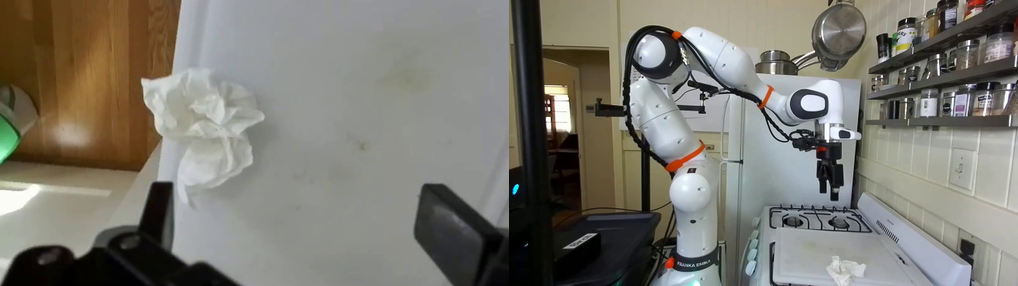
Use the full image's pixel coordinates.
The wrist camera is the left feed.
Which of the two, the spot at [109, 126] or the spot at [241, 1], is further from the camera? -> The spot at [109, 126]
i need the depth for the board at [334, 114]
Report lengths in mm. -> Approximately 365 mm
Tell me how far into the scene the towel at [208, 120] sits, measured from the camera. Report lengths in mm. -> Approximately 368 mm
